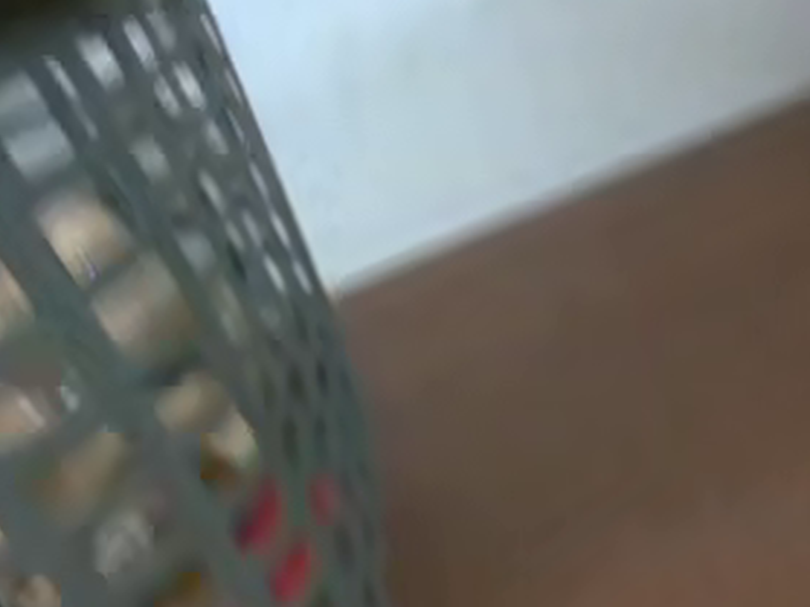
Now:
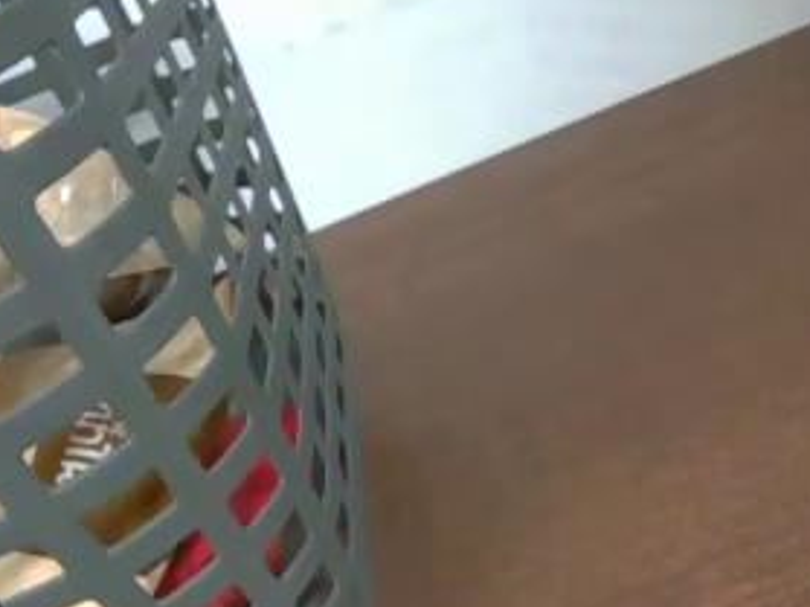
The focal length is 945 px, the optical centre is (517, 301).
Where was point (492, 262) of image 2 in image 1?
[497, 325]
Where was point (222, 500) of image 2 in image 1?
[260, 581]
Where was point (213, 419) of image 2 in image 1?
[252, 505]
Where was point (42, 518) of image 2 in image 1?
[93, 604]
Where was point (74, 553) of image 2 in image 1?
out of view
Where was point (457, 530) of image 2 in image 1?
[471, 595]
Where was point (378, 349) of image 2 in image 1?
[388, 411]
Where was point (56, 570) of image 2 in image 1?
out of view
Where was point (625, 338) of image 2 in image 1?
[630, 404]
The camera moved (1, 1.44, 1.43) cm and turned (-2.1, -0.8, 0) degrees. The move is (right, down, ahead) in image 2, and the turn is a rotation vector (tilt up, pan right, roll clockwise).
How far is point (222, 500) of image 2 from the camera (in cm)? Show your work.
In image 1: (260, 581)
Lens distortion: small
Without the rotation = (260, 581) rotated by (2.1, 0.8, 0) degrees = (277, 543)
Disparity in x = 277 - 222 = 55 px
Pixels from centre = 277 - 517 = -240 px
Depth = (focal length · move right - pixels from centre · move ahead) / disparity = (945 · 1 - (-240) · 1.43) / 55 = (945 - (-343.2)) / 55 = 1288.2 / 55 = 23.4 cm
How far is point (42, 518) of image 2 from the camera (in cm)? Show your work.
In image 1: (93, 604)
Lens distortion: small
Without the rotation = (93, 604) rotated by (2.1, 0.8, 0) degrees = (113, 565)
Disparity in x = 113 - 42 = 71 px
Pixels from centre = 113 - 517 = -404 px
Depth = (focal length · move right - pixels from centre · move ahead) / disparity = (945 · 1 - (-404) · 1.43) / 71 = (945 - (-577.72)) / 71 = 1522.72 / 71 = 21.4 cm
